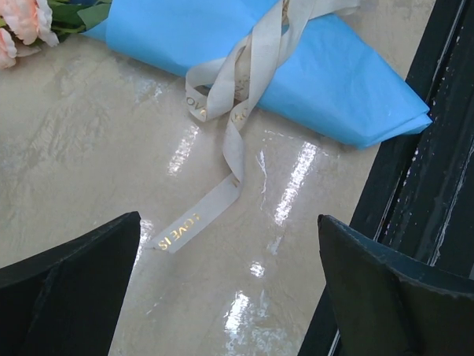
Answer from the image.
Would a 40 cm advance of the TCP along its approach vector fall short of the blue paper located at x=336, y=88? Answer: No.
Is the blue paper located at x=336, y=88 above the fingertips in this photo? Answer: Yes.
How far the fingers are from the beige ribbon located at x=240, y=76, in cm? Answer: 17.2
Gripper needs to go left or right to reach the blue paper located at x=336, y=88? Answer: right
